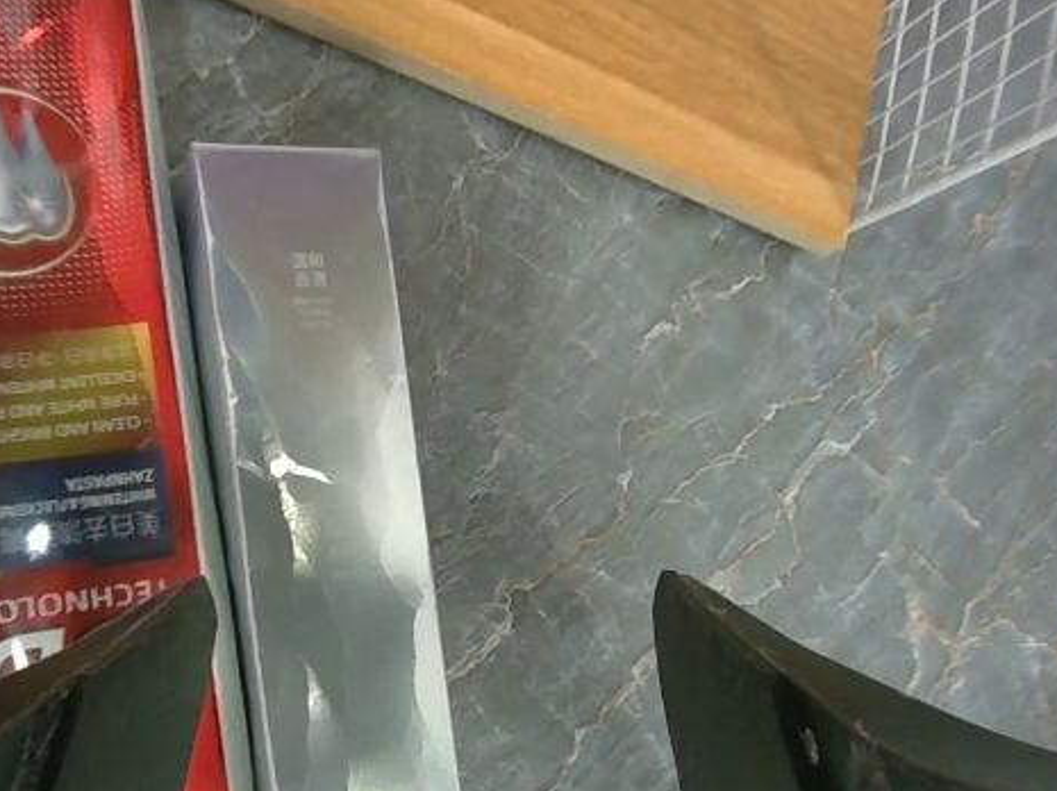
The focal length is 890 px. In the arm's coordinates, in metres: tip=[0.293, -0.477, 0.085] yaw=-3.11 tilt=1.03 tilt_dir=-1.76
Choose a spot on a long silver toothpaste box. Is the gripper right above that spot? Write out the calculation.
Long silver toothpaste box: pixel (296, 305)
Going straight down, the gripper lands at: (391, 599)
Gap right in the picture ~ -0.020 m
Gap up in the picture ~ 0.057 m
Picture right, in the arm's axes = (cos(yaw), sin(yaw)) = (cos(-3.11), sin(-3.11)) = (-1.000, -0.032)
Picture up, in the arm's axes = (-sin(yaw), cos(yaw)) = (0.032, -1.000)
Move = gap right * picture right + gap up * picture up = -0.020 * (-1.000, -0.032) + 0.057 * (0.032, -1.000) = (0.022, -0.056) m
Target = tip + move = (0.293, -0.477) + (0.022, -0.056) = (0.315, -0.533) m
Length of the move = sqrt(0.022**2 + (-0.056)**2) = 0.060 m
Lined up (within 0.02 m)? 0.060 >= 0.02, so no
